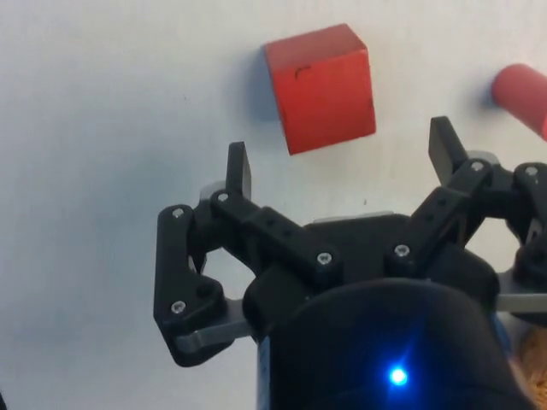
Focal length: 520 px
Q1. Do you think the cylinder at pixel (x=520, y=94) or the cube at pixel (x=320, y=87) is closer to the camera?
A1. Pretty sure it's the cube.

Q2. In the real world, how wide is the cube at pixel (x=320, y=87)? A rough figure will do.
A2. About 5 centimeters, judging by the image.

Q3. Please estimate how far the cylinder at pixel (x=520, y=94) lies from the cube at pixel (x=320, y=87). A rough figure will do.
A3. I'd say 13 centimeters.

